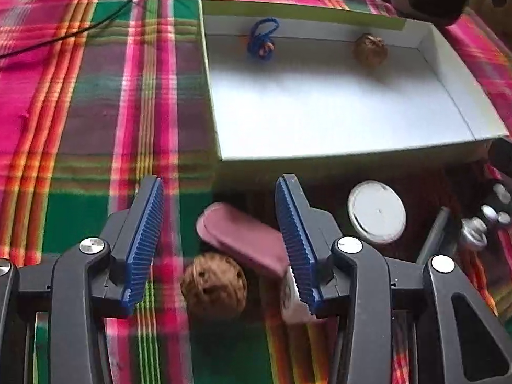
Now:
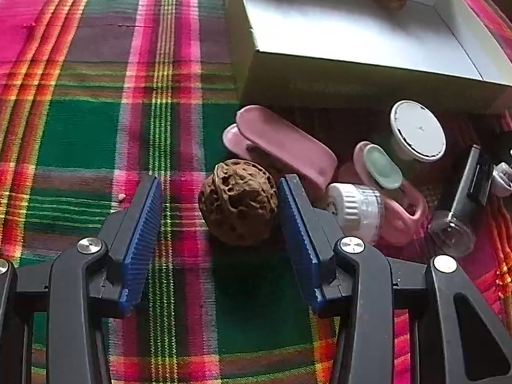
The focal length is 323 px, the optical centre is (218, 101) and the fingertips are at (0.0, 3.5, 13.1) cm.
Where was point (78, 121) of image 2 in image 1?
[73, 213]
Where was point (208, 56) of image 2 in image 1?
[186, 144]
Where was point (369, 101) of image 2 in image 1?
[337, 178]
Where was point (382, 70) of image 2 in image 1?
[346, 157]
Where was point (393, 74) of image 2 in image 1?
[358, 158]
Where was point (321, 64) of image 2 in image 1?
[283, 162]
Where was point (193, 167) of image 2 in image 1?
[172, 253]
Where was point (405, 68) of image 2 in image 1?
[370, 152]
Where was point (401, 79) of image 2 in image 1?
[368, 159]
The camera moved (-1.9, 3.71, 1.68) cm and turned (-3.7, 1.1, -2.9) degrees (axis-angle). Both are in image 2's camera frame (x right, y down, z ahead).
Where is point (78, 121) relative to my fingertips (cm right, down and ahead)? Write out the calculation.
In image 1: (73, 213)
Lens distortion: too large to triangulate
Depth ~ 14.1 cm
Right of the camera ~ -6.6 cm
Down from the camera ~ 0.9 cm
From the fingertips = (right, down, depth) - fingertips = (-6.6, 0.9, 14.1) - (0.0, 3.5, 13.1) = (-6.6, -2.6, 1.0) cm
Is that point where the fingertips would close? no
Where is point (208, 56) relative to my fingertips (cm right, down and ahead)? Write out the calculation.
In image 1: (186, 144)
Lens distortion: small
With the camera's turn undone = (186, 144) rotated by (3.7, -1.1, 2.9) degrees = (178, 121)
Parallax in y = 121 - 56 = 65 px
Pixels from centre = 121 - 101 = 20 px
Depth = (focal length * move down - pixels from centre * move ahead) / parallax = (323 * 3.71 - 20 * 1.68) / 65 = (1198.33 - 33.6) / 65 = 1164.73 / 65 = 17.9 cm
Right of the camera = (x - centre x) * depth / focal length = (208 - 218) * 17.9 / 323 = -0.6 cm
Down from the camera = (y - centre y) * depth / focal length = (56 - 101) * 17.9 / 323 = -2.5 cm
From the fingertips = (right, down, depth) - fingertips = (-0.6, -2.5, 17.9) - (0.0, 3.5, 13.1) = (-0.6, -6.0, 4.8) cm
Is that point where the fingertips would close? no
